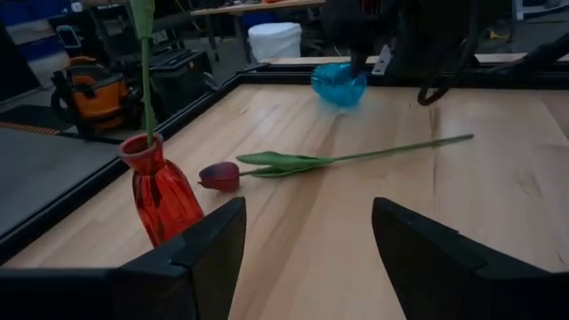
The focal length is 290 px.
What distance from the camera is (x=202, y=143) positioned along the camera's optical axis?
1.436 feet

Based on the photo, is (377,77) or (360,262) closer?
(360,262)

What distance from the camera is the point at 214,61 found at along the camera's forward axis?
3.407 m

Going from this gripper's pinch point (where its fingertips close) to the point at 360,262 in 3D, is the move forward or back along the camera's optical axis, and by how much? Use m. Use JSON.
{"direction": "forward", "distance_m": 0.125}

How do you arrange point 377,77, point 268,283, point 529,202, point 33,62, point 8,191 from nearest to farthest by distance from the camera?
point 268,283, point 529,202, point 377,77, point 8,191, point 33,62

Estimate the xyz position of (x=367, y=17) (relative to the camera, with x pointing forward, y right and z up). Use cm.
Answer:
(30.9, 8.7, 15.7)

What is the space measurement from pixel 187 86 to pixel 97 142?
90.7cm

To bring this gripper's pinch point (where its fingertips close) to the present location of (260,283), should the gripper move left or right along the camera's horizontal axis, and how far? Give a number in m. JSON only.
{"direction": "left", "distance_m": 0.032}

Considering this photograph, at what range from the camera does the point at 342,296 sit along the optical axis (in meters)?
0.214

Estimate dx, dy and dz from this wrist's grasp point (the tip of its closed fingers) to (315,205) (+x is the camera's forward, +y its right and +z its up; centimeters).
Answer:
(18.7, 1.9, -2.5)

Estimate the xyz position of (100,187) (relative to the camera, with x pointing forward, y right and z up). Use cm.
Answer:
(37.0, -24.1, -3.2)

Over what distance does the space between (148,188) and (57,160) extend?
2.476 m

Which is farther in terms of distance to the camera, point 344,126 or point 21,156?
point 21,156

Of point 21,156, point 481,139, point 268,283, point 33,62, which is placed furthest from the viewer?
point 33,62

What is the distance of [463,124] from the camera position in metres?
0.383

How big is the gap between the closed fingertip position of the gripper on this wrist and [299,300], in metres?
0.136

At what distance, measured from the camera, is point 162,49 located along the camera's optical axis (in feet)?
10.435

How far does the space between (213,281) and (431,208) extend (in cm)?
25.3

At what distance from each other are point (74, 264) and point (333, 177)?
0.277m

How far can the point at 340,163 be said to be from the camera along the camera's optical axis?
1.149ft

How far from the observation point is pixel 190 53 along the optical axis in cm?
223.6

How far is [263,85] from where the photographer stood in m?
0.607

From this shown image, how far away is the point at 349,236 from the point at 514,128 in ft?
0.901

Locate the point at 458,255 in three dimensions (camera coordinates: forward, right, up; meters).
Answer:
(0.064, 0.039, -0.021)

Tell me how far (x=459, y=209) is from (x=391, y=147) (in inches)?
4.66

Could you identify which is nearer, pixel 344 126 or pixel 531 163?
pixel 531 163

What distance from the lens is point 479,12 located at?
222 millimetres
